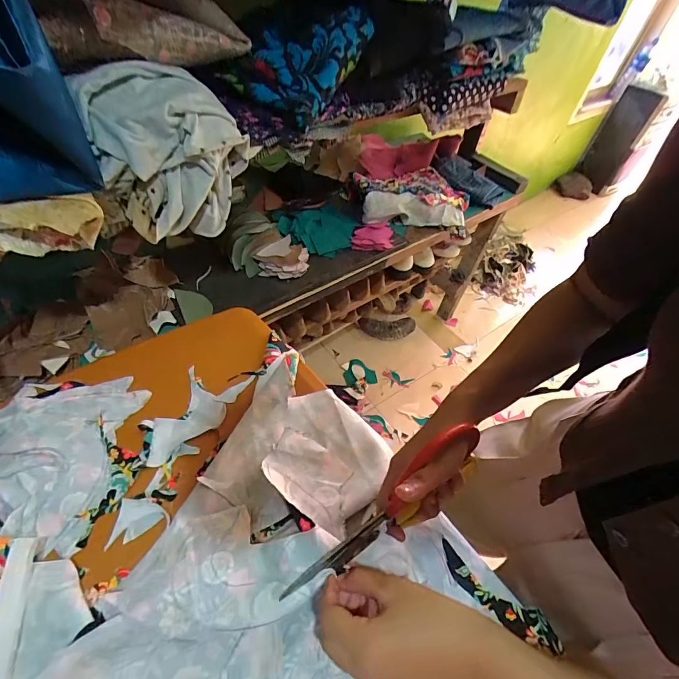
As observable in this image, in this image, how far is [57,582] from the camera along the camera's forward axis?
32.1 cm

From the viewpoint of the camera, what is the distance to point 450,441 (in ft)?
1.027

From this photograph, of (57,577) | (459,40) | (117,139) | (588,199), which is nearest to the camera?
(57,577)

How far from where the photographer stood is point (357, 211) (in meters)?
0.887

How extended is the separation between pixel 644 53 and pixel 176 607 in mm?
2837

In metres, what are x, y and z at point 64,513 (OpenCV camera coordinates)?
(-0.270, 0.170, 0.365)

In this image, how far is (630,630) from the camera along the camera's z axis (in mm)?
304

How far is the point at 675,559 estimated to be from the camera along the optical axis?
0.213 metres

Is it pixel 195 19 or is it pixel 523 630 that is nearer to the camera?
pixel 523 630

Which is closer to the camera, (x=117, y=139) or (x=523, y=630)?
(x=523, y=630)

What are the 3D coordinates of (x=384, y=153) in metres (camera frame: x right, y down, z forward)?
(0.128, -0.531, 1.060)

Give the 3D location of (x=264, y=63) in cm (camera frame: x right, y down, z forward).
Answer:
(-10.9, -40.1, 53.9)

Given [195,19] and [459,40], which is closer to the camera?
[195,19]

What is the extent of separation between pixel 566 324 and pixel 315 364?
1008mm

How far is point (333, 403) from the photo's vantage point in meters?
0.474

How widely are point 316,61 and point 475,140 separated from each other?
27.80 inches

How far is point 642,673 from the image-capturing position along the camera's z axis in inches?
11.81

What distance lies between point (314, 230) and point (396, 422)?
27.93 inches

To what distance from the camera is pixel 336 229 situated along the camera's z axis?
32.80 inches

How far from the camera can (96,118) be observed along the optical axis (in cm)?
42.0

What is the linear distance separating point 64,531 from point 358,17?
2.495 ft

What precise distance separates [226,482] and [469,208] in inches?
35.05

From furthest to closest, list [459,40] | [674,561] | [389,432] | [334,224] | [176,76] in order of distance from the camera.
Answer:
[389,432]
[334,224]
[459,40]
[176,76]
[674,561]
